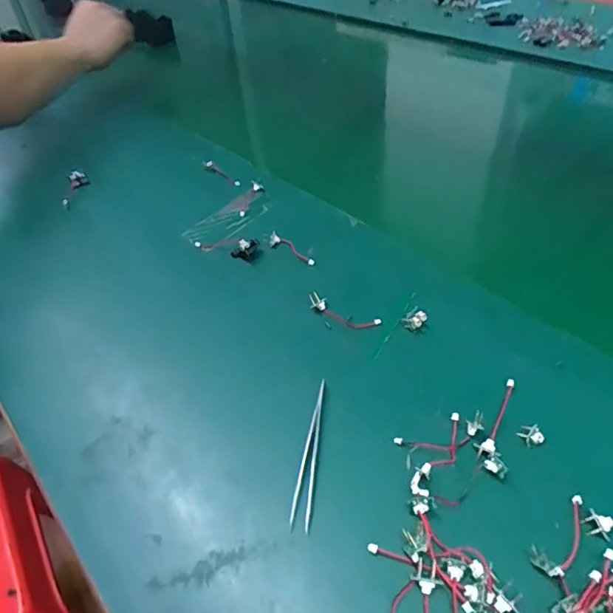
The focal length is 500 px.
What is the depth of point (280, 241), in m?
0.456
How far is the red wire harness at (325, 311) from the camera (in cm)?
39.8
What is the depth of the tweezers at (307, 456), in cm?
32.5
